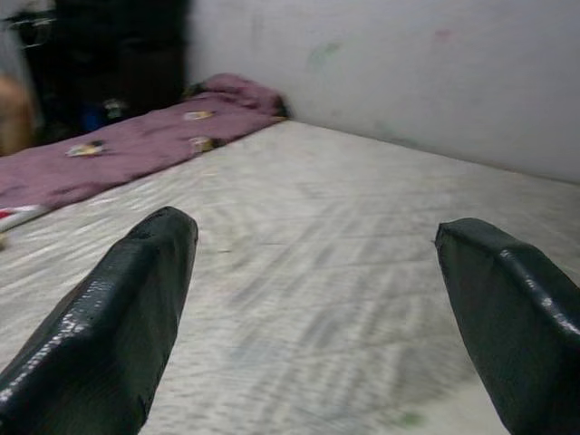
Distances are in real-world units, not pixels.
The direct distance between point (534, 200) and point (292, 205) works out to 72.2 cm.
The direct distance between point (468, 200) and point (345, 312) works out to 61.4 cm.
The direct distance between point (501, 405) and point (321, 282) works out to 64.0 cm.
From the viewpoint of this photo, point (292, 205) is 95.8 cm away.
